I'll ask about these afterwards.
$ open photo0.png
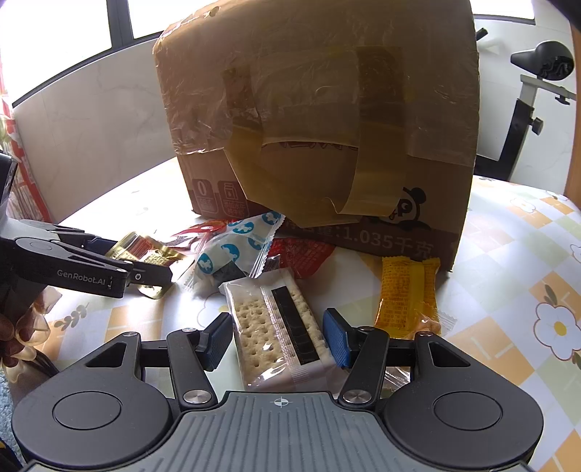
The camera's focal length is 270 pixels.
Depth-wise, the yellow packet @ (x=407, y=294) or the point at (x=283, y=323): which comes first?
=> The point at (x=283, y=323).
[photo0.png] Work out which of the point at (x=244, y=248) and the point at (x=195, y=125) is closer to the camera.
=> The point at (x=244, y=248).
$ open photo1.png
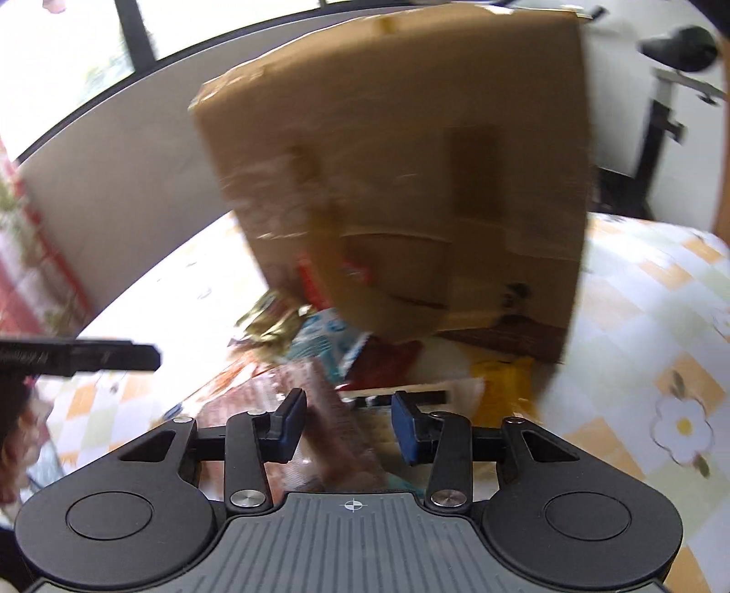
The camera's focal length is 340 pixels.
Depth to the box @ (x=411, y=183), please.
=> 182mm.
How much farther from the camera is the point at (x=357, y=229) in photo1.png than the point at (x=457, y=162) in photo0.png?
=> 93mm.
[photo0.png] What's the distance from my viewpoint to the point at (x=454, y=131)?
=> 126mm.
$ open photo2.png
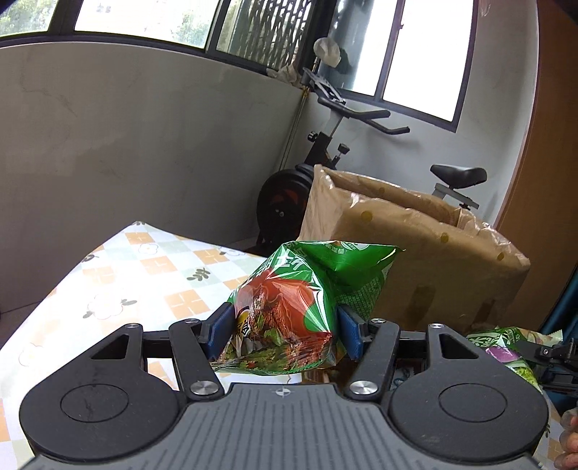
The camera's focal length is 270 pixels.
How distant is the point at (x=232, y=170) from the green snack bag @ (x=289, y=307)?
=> 1321mm.
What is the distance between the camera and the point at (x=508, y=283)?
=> 252mm.
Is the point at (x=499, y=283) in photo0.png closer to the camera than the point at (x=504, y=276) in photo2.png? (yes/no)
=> Yes.
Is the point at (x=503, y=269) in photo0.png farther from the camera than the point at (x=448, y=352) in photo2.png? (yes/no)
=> Yes.
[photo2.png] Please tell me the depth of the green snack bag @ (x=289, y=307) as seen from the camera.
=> 117mm.
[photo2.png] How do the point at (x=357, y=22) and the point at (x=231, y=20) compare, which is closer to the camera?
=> The point at (x=231, y=20).
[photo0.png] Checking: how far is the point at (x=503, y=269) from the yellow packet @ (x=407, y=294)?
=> 112mm.
